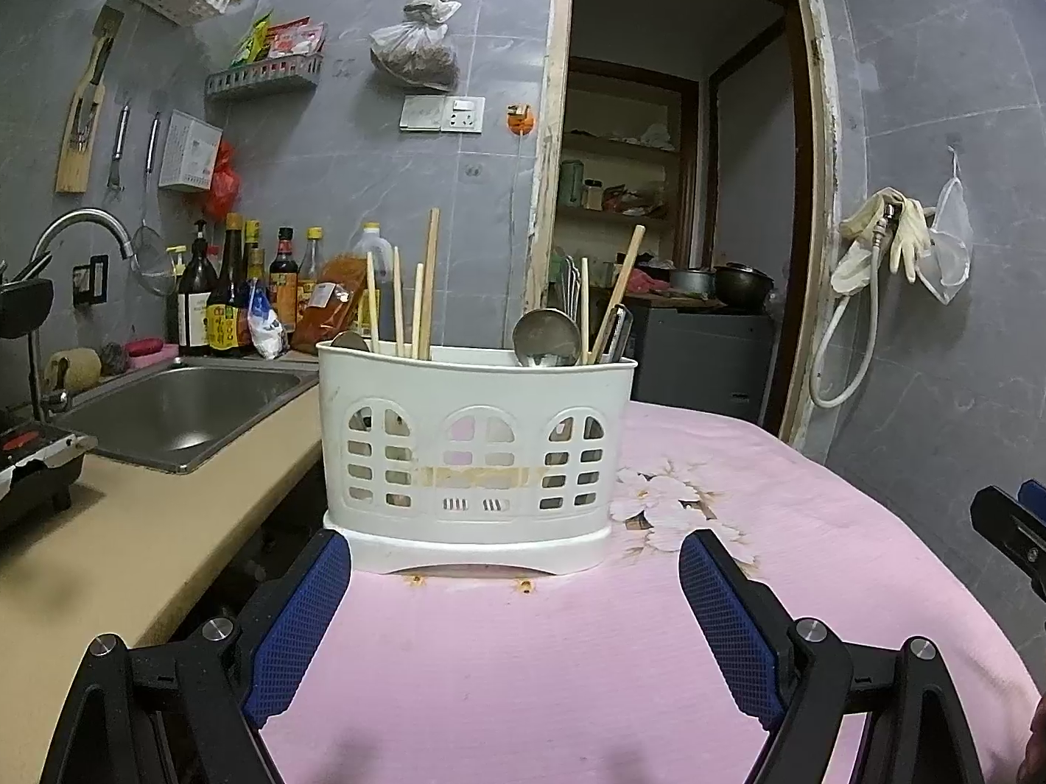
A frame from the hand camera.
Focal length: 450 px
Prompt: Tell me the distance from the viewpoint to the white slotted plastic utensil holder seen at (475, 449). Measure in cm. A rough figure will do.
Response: The depth is 23 centimeters.

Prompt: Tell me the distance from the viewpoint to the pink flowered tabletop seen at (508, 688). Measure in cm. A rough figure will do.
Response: The depth is 17 centimeters.

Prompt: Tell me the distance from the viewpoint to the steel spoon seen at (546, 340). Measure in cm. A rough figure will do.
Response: The depth is 28 centimeters.

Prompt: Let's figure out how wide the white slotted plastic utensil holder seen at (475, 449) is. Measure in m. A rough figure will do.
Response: The white slotted plastic utensil holder seen at (475, 449): about 0.17 meters.

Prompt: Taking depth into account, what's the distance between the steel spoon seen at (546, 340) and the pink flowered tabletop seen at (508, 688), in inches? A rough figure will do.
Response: I get 8 inches.

